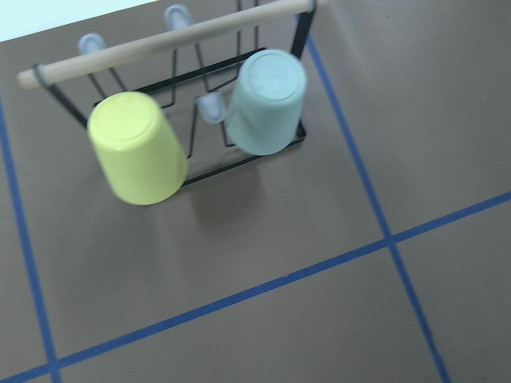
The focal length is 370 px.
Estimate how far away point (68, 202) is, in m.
0.442
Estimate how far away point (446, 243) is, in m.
0.468
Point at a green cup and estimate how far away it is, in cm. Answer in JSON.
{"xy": [268, 100], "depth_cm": 30.8}
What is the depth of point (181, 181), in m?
0.361
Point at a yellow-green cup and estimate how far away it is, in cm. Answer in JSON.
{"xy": [136, 148], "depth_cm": 29.4}
